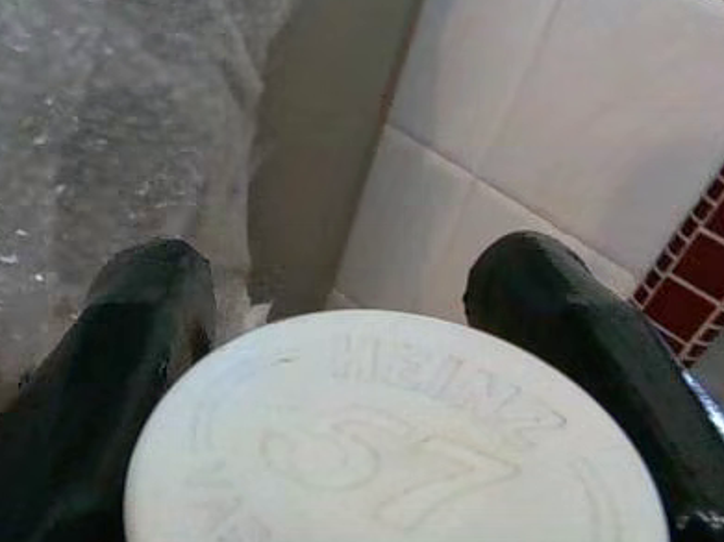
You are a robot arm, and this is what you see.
**Please report how much more distance separates the camera from pixel (213, 30) than from pixel (10, 182).**
7.0 centimetres

**Distance from pixel (128, 147) to the white-capped bottle at (399, 504)?**
26.7 centimetres

**Distance of pixel (365, 141) from the lens?**
73.6 centimetres

